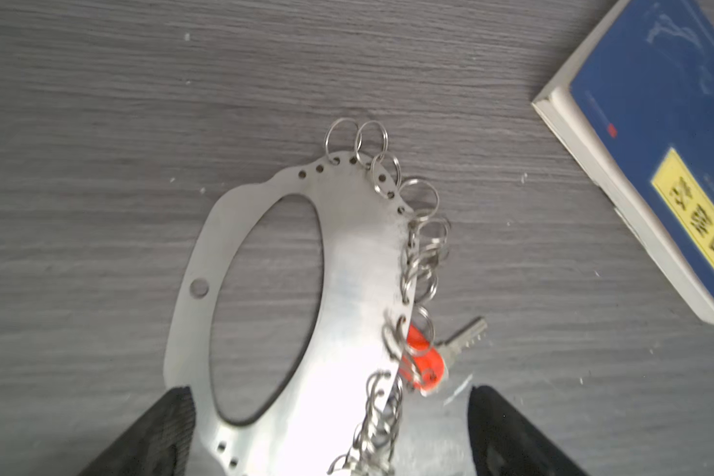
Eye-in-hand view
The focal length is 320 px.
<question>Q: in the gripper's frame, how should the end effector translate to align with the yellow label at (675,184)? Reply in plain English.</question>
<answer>The offset is 214 millimeters right and 18 millimeters up.</answer>
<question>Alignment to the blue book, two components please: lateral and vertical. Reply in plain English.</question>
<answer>I'd say 198 millimeters right and 57 millimeters up.</answer>
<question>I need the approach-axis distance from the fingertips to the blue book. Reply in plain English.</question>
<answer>Estimated 139 millimeters.</answer>
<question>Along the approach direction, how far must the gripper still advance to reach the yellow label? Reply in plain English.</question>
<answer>122 millimeters or so.</answer>
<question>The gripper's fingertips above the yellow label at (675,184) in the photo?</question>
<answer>No.</answer>
